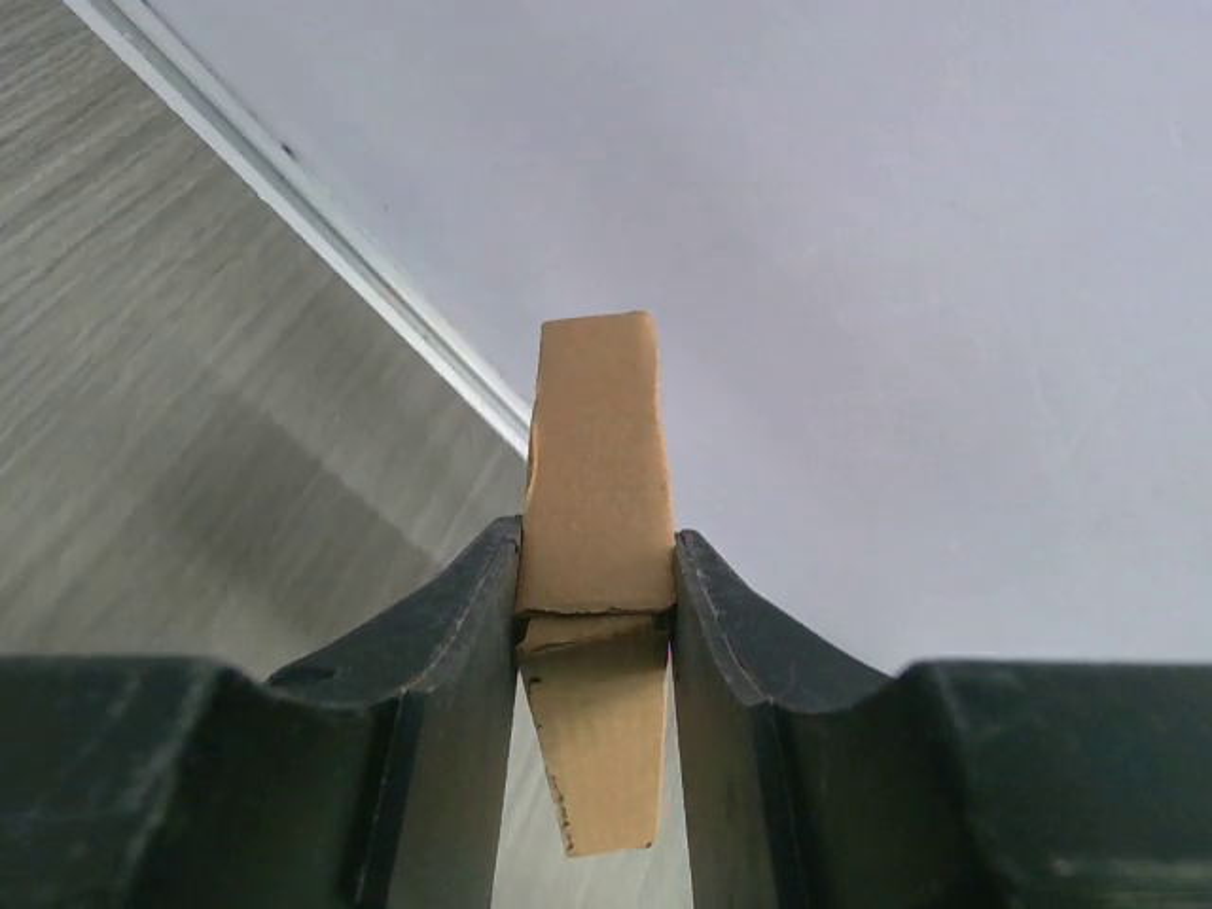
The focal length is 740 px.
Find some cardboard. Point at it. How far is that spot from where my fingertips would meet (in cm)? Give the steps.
Where the fingertips would meet: pixel (595, 543), depth ≈ 14.9 cm
Cardboard: pixel (595, 576), depth ≈ 12.7 cm
Ahead = object depth - fingertip depth = 12.7 - 14.9 = -2.2 cm
Right of the fingertips ≈ 0.0 cm
Down from the fingertips ≈ 0.3 cm
Distance = sqrt(ahead^2 + right^2 + down^2) = sqrt((-2.2)^2 + 0.0^2 + 0.3^2) = 2.2 cm
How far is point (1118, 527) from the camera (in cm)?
30.0
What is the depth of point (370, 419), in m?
0.29
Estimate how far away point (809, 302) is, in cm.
27.3
